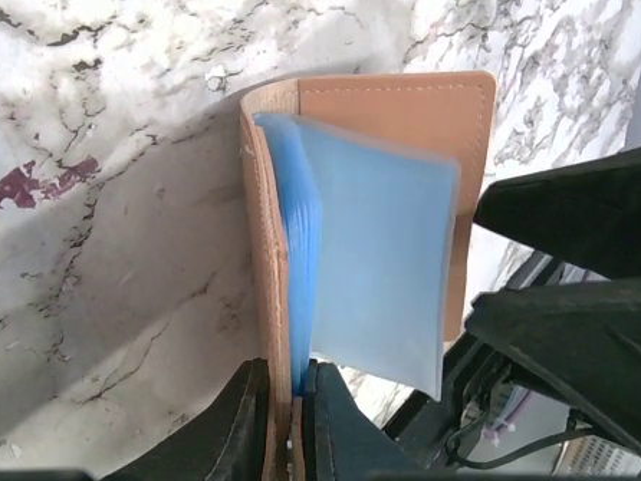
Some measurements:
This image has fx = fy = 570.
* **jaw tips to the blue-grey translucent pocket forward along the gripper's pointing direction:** 3.9 centimetres
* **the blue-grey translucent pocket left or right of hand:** right
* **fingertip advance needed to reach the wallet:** 7.4 centimetres
